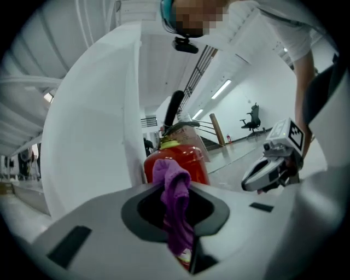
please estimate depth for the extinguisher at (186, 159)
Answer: 0.13 m
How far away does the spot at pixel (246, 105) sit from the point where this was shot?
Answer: 2.44 m
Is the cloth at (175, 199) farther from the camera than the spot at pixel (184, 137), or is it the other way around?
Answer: the spot at pixel (184, 137)
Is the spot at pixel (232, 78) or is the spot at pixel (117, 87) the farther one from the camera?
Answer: the spot at pixel (232, 78)
